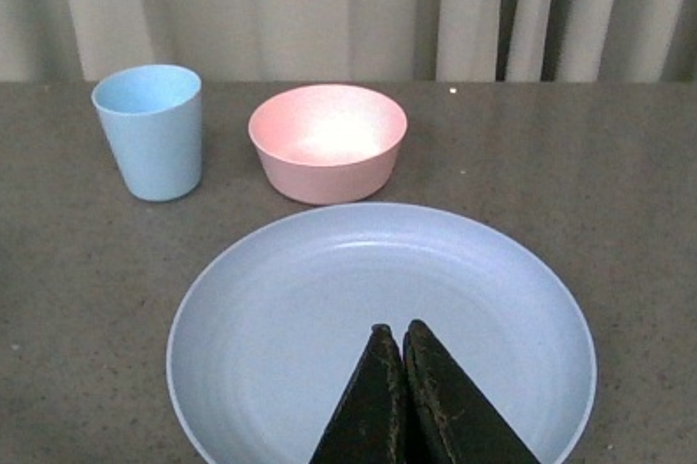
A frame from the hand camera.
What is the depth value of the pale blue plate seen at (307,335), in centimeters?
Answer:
Close to 40.7 cm.
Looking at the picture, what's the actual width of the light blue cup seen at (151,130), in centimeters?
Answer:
Around 6.8 cm, I'd say.
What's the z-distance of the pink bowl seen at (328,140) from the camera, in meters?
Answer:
0.587 m, roughly.
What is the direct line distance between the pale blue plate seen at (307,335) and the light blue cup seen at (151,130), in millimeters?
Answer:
Roughly 185 mm in a straight line.
